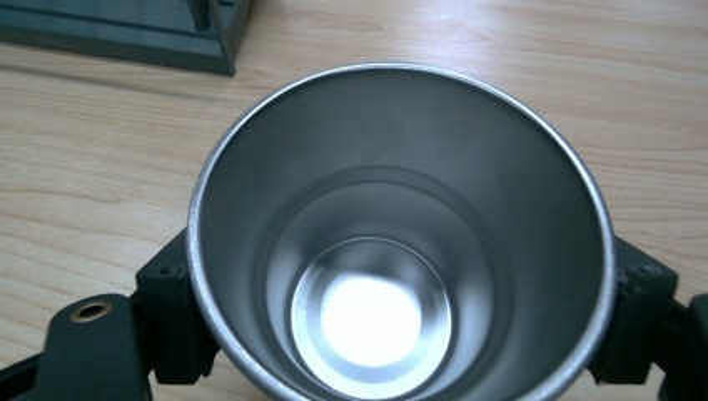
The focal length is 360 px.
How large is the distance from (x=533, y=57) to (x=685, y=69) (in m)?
0.091

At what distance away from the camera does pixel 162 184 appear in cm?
17.0

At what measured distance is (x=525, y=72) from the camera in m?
0.215

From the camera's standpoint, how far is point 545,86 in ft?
0.688

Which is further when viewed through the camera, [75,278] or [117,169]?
[117,169]

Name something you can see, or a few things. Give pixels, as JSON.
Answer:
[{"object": "cup", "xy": [401, 233]}]

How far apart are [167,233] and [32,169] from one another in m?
0.081

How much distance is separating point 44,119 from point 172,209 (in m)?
0.098

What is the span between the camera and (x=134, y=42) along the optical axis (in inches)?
7.92

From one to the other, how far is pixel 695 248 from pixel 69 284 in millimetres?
265

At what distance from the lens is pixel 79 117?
7.50 inches

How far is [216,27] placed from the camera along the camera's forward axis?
0.626 feet

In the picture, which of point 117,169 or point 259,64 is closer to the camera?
point 117,169

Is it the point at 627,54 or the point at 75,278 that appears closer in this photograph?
the point at 75,278

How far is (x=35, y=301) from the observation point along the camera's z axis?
14.1cm

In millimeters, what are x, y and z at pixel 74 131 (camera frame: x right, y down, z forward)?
(-144, -36, 186)

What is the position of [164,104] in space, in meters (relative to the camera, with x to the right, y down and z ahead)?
(-0.102, -0.053, 0.196)

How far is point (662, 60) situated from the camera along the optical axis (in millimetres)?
223
